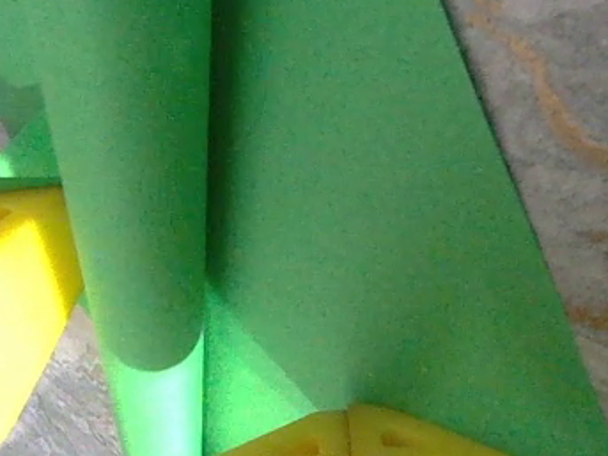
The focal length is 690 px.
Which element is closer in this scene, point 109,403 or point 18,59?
point 18,59

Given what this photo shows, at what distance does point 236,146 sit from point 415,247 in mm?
26

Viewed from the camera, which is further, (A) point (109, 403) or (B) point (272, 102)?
(A) point (109, 403)

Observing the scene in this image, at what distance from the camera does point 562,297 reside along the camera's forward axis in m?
0.064

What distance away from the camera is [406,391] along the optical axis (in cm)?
8.4

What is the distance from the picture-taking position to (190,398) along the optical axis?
0.379 feet

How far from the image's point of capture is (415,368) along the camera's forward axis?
0.081 meters

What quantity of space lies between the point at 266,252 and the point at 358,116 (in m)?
0.027

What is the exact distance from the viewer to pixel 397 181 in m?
0.070

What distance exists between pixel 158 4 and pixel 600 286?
49 mm

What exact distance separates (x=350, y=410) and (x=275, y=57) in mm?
46

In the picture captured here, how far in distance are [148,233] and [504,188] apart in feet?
0.148

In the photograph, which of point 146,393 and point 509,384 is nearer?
point 509,384

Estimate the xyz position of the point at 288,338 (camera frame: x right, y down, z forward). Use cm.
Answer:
(-0.2, 1.5, 9.6)

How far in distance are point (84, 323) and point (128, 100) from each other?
88 millimetres

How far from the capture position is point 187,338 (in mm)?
104

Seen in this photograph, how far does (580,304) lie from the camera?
0.205ft

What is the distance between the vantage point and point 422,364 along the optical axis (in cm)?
8.0

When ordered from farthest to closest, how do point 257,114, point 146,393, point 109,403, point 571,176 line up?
point 109,403 > point 146,393 > point 257,114 > point 571,176

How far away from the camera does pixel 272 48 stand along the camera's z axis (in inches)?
2.90

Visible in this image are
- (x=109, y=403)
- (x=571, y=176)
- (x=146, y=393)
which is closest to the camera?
(x=571, y=176)

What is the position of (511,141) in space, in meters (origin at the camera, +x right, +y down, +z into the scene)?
(0.018, -0.008, 0.060)

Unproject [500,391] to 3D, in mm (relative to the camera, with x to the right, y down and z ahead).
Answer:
(21, 17, 73)
